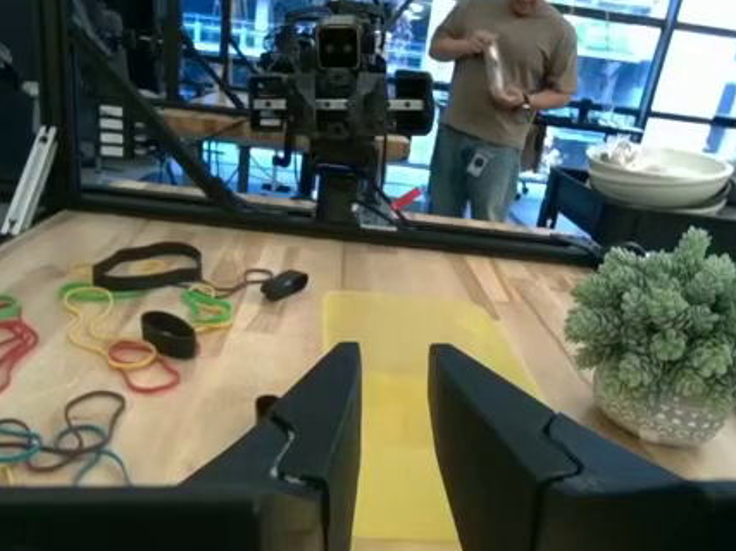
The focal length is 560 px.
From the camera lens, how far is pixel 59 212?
0.718 m

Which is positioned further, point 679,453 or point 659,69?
point 659,69

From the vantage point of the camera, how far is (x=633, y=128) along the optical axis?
183.00 inches

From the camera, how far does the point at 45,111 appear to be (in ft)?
2.237

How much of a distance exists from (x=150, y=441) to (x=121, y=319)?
0.557 ft

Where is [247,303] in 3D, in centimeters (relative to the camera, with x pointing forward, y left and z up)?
(54.3, 11.7, -2.7)

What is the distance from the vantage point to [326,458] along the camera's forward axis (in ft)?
0.206

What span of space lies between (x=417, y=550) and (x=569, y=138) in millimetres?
4618

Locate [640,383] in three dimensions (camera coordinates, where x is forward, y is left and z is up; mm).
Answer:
(359, -172, -68)

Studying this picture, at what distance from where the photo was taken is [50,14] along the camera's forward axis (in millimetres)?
645

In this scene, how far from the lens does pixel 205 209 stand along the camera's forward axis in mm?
756

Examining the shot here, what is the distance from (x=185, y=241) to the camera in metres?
0.678

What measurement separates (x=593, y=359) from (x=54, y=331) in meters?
0.416

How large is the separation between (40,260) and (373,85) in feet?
1.265

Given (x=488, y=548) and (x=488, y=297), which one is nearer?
(x=488, y=548)

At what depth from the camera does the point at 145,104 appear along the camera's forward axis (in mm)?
707

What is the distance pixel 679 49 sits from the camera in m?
4.542

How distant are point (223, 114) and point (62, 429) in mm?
1541

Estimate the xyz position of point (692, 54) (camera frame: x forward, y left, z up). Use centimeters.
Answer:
(454.6, -260.0, 178.0)

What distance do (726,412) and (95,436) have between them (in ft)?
1.338

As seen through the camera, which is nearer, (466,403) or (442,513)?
(466,403)

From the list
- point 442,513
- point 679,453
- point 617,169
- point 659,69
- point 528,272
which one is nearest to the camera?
point 442,513

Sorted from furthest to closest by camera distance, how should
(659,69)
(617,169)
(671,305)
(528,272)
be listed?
(659,69), (617,169), (528,272), (671,305)
